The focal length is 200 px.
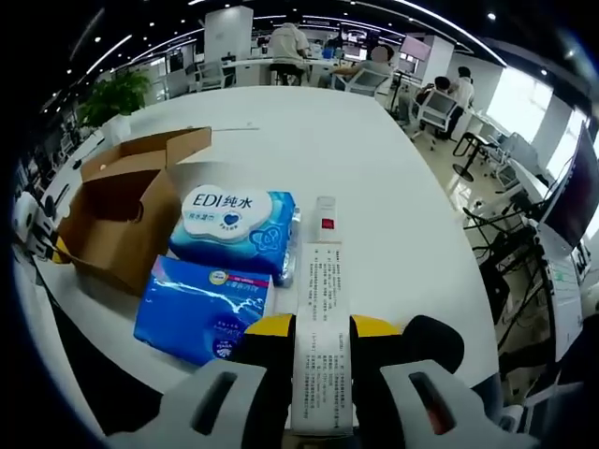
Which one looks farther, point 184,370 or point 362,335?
point 184,370

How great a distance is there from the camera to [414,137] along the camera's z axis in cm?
253.9

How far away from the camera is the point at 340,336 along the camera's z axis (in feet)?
0.29

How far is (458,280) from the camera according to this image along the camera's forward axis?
31.9 cm

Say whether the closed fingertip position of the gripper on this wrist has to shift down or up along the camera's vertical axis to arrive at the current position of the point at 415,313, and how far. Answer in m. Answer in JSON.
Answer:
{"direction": "down", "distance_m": 0.082}

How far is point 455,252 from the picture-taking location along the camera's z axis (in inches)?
14.79

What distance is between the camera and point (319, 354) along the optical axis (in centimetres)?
8.3

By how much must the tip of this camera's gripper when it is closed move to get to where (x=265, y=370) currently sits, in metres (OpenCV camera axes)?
(-0.030, -0.002, -0.069)

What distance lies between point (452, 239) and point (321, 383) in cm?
47.6

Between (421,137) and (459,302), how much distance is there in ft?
10.47

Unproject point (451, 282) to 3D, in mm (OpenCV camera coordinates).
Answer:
(273, 107, 316)

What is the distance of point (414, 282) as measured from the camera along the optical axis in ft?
1.01

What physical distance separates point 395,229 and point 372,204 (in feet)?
0.28

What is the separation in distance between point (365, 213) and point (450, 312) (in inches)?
10.76

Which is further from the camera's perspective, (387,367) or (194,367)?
(194,367)

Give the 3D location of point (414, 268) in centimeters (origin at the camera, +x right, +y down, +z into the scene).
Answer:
(18.5, 7.6, 33.2)

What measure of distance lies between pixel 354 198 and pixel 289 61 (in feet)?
8.16

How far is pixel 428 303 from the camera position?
0.922 ft

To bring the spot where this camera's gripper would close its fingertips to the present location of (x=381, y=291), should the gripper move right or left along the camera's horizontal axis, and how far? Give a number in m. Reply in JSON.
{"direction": "right", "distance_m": 0.095}

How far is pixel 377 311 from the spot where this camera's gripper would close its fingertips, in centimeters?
17.7

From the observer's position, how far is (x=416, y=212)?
1.497 ft

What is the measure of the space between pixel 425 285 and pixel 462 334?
0.12m

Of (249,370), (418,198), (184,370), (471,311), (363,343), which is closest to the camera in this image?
(249,370)

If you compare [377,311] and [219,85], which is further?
[219,85]

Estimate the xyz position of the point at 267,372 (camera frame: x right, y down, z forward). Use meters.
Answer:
(-0.018, 0.055, 0.059)

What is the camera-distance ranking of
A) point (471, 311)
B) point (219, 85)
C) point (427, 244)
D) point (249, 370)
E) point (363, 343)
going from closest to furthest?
point (249, 370)
point (363, 343)
point (471, 311)
point (427, 244)
point (219, 85)

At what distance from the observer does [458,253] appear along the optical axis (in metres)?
0.37
